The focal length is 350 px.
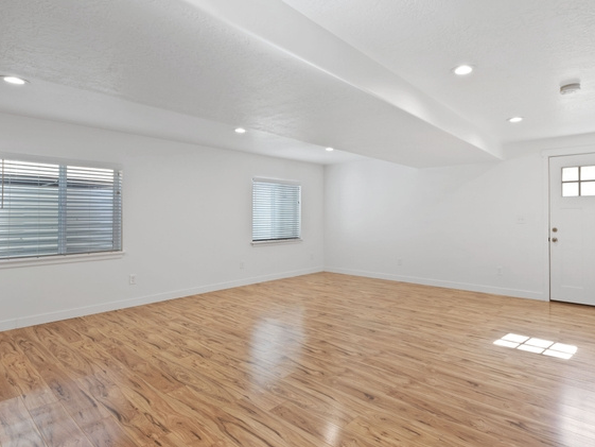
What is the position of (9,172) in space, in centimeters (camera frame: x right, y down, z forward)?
(-317, -58, 438)

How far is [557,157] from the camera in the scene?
4.56 m

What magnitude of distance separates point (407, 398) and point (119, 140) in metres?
4.77

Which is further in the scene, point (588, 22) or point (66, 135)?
point (66, 135)

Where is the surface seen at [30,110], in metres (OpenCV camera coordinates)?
(-2.84, -1.22, 4.19)

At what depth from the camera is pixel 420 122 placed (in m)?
3.03

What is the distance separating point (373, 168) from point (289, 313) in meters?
3.68

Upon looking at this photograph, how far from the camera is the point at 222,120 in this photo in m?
3.38

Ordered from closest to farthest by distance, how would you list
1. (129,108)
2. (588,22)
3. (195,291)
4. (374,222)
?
(588,22) → (129,108) → (195,291) → (374,222)

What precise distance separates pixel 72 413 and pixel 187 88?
7.33ft

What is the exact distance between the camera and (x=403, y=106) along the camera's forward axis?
2709 millimetres

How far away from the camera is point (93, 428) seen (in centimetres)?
225

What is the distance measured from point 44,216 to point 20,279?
757 mm

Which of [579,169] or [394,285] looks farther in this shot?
[394,285]

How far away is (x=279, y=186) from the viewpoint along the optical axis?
281 inches

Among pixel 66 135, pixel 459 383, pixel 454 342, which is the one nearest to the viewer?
pixel 459 383

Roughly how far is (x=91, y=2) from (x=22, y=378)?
2.84 meters

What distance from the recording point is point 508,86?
2739mm

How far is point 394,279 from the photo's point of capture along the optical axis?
21.6 feet

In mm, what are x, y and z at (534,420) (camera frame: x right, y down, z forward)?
(1430, 1188, 1969)

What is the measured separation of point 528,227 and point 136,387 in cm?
517

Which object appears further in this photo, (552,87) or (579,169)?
(579,169)

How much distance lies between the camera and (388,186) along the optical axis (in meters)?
6.70
